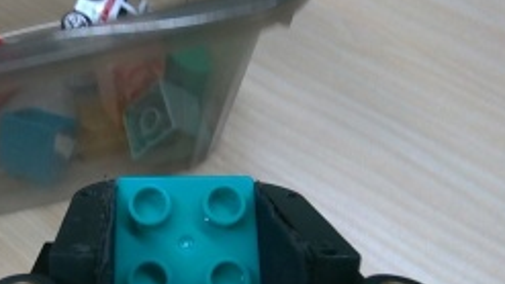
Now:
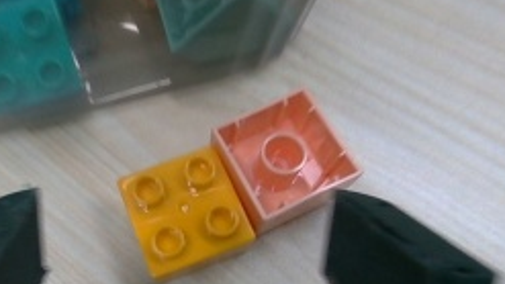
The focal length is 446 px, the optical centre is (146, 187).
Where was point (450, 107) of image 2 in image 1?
[316, 196]
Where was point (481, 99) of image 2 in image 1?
[336, 191]
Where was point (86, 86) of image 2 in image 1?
[77, 179]
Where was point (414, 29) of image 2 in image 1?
[296, 142]
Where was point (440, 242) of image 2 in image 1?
on the gripper
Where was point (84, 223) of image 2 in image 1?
hidden
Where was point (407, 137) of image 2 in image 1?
hidden
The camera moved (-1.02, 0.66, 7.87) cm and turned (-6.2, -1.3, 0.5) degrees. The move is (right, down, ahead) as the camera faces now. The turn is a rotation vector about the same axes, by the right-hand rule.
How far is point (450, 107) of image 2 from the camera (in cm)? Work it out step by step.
In image 1: (316, 196)
Lens distortion: small
Without the rotation = (316, 196) rotated by (6.2, 1.3, -0.5) degrees = (328, 146)
Shift in x = 328 − 450 = -122 px
Pixels from centre = 328 − 146 = 182 px
Depth = (focal length × move right − pixels from centre × move ahead) / shift = (446 × (-1.02) − 182 × 7.87) / (-122) = (-454.92 − 1432.34) / (-122) = -1887.26 / (-122) = 15.5 cm
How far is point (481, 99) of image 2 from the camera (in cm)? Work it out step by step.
In image 1: (336, 191)
Lens distortion: small
Without the rotation = (336, 191) rotated by (6.2, 1.3, -0.5) degrees = (349, 141)
Shift in x = 349 − 481 = -132 px
Pixels from centre = 349 − 146 = 203 px
Depth = (focal length × move right − pixels from centre × move ahead) / shift = (446 × (-1.02) − 203 × 7.87) / (-132) = (-454.92 − 1597.61) / (-132) = -2052.53 / (-132) = 15.5 cm
